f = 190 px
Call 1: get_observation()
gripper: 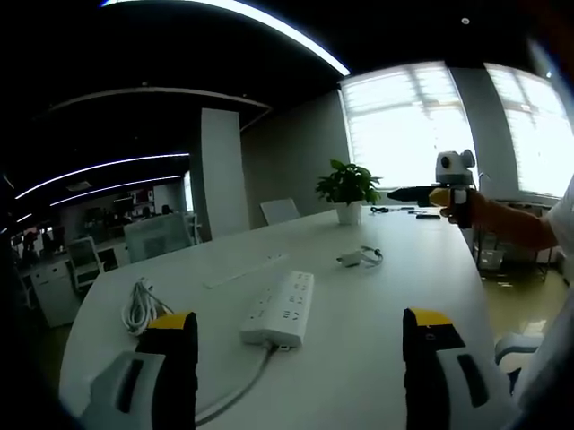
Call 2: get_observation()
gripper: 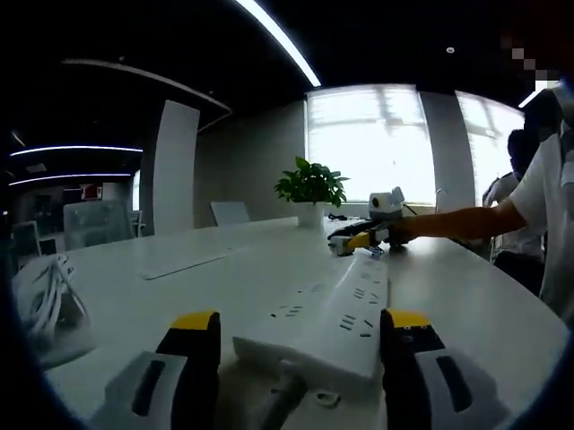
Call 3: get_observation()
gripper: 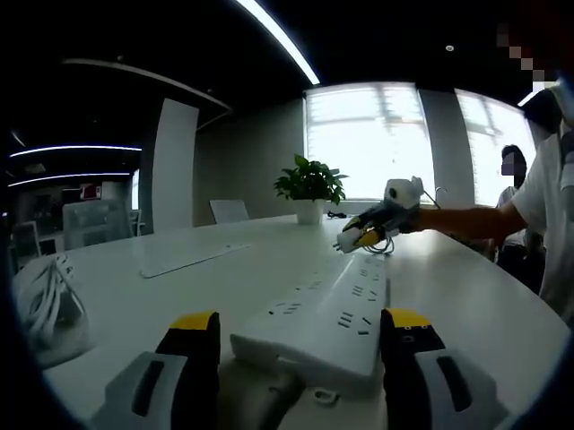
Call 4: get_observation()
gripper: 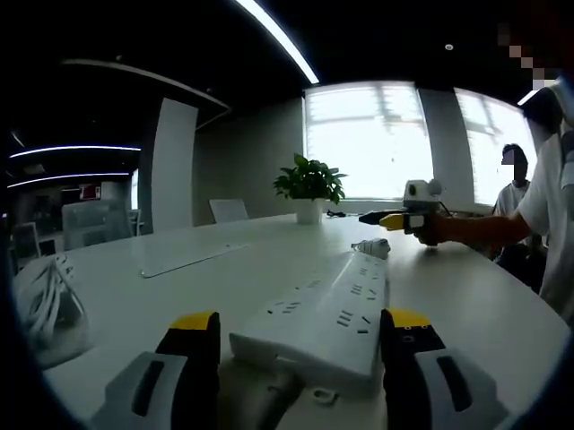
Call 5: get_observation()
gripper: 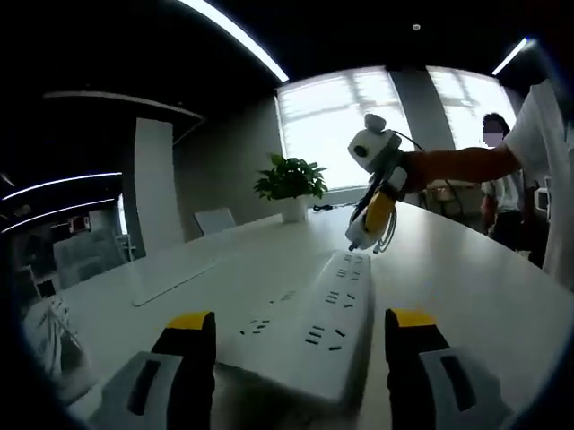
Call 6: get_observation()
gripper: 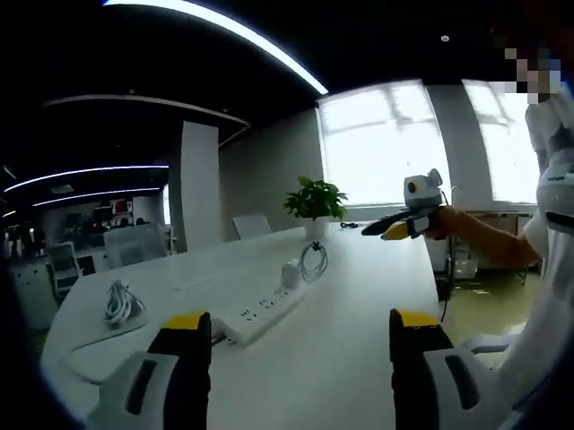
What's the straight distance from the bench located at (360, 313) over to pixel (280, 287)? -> about 161 mm
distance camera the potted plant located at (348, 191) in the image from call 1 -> about 976 mm
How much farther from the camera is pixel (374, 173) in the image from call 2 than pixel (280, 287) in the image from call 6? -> 1878 mm
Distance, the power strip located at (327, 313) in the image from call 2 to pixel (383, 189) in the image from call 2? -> about 2425 mm
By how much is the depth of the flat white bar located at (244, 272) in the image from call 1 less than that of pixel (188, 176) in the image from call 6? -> 2020 mm
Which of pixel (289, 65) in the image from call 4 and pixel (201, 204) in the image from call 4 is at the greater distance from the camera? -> pixel (201, 204) in the image from call 4
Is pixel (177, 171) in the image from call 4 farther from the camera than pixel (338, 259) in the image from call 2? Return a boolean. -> true
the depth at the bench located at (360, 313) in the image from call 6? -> about 282 mm
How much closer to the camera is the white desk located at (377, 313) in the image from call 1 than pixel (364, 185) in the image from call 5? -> 1982 mm
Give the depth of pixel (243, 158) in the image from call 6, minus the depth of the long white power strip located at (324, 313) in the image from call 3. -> 3429 mm
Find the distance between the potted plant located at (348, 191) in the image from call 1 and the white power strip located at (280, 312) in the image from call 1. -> about 840 mm
